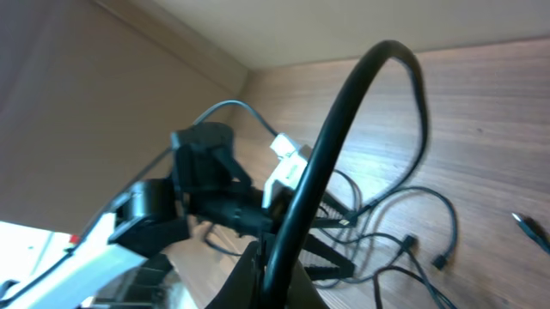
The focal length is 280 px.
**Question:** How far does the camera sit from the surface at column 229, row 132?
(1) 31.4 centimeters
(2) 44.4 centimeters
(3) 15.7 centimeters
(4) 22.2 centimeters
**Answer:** (1)

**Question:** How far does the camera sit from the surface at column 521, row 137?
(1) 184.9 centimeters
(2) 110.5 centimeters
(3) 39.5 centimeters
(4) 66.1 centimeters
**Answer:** (3)

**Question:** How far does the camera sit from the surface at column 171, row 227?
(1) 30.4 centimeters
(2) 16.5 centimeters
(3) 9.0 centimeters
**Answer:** (1)

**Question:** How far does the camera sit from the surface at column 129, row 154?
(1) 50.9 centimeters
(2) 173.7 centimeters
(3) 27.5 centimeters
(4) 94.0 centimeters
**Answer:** (4)

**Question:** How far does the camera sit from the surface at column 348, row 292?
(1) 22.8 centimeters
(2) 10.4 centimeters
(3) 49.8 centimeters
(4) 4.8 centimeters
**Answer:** (3)

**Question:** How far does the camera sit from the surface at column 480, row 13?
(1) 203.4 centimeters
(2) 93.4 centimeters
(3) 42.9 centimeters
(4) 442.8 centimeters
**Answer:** (3)

